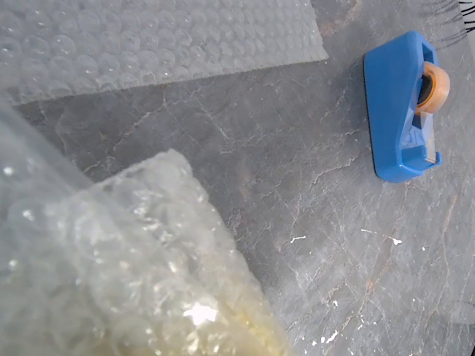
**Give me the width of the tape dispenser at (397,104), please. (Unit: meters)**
Close to 0.067 meters.

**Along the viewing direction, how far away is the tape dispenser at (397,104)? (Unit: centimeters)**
28.5 centimeters from the camera.

